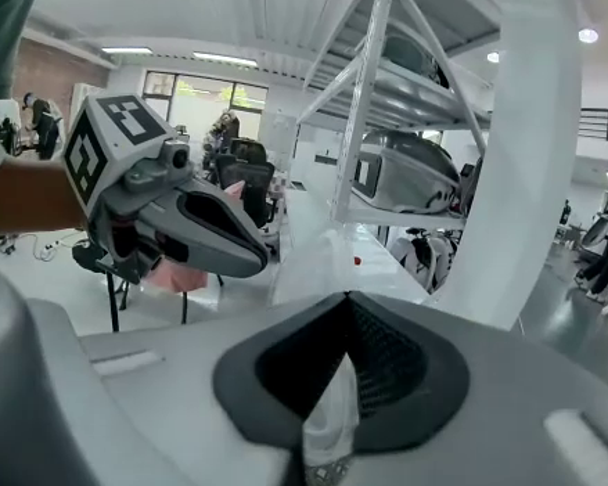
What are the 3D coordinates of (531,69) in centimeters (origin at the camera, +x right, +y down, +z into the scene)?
(61.9, -45.6, 23.5)

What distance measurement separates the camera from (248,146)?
1629 millimetres

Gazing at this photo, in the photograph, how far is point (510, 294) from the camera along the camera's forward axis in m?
0.44

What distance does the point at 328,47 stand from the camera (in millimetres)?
967

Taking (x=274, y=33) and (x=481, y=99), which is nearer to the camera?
(x=274, y=33)

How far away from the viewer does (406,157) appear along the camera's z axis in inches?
21.09

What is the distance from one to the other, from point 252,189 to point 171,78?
5550 millimetres

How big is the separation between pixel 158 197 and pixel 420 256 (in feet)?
4.70

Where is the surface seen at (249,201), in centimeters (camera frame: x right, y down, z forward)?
(-49.8, -36.4, 191.2)

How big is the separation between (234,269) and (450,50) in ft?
4.41

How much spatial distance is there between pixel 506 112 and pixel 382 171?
443mm

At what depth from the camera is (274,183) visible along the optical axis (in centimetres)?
262.3

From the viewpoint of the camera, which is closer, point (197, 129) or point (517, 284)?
point (517, 284)

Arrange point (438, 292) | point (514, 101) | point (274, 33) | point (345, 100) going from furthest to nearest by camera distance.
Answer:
point (274, 33), point (345, 100), point (438, 292), point (514, 101)

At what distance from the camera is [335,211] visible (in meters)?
0.52

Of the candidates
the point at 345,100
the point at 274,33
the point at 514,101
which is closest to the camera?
the point at 514,101

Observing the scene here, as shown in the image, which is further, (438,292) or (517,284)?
(438,292)

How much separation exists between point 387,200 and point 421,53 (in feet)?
1.72

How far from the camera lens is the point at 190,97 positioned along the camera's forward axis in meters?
4.54

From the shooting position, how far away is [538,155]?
0.989 ft

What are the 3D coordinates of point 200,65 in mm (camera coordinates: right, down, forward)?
(-2959, -4285, 4115)

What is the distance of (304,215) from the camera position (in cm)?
177.2

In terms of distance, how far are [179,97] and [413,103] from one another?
248.29 inches
